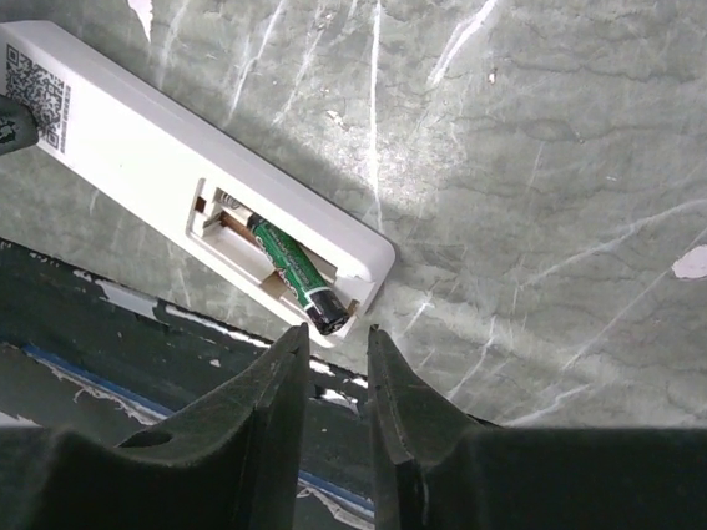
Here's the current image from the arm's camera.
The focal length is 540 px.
<question>If a line-scan sensor read this frame column by column starting from the left edge, which would it capture first, the blue strip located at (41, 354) or the green-gold battery located at (316, 297)?</question>
<answer>the blue strip</answer>
<question>Is pulling the blue strip to the right in the photo a way to move it away from the green-gold battery located at (316, 297)?</question>
<answer>no</answer>
